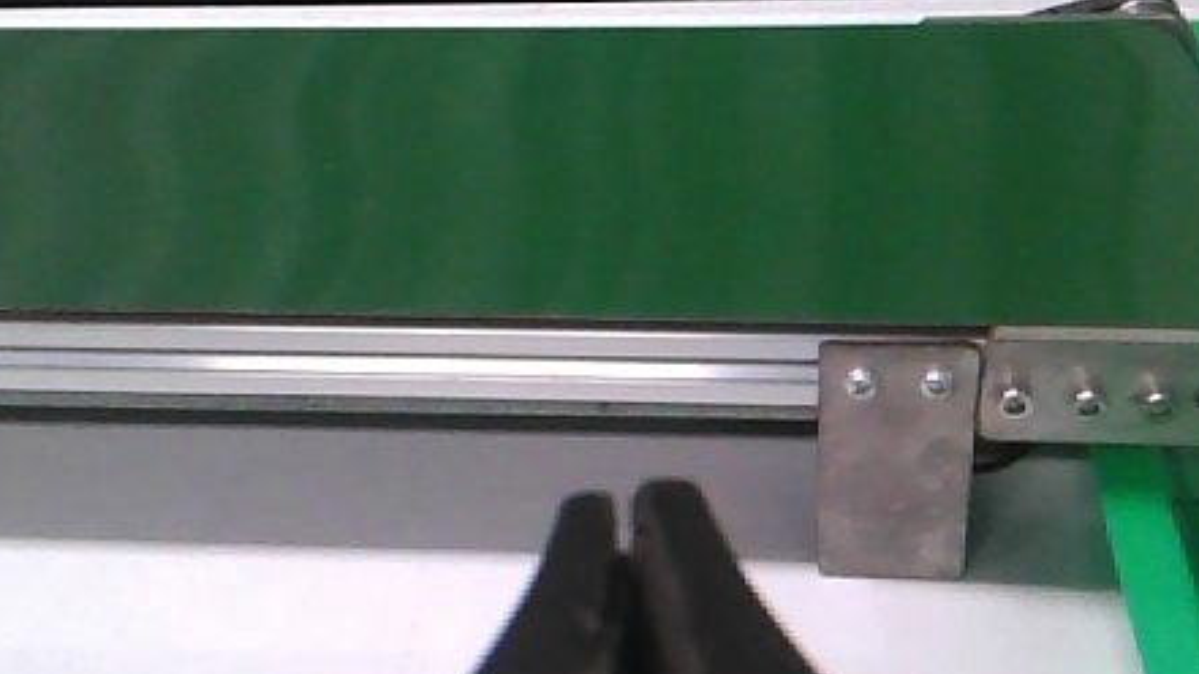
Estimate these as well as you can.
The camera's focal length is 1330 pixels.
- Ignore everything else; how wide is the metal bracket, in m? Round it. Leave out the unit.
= 0.03
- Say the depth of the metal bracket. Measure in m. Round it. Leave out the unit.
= 0.29
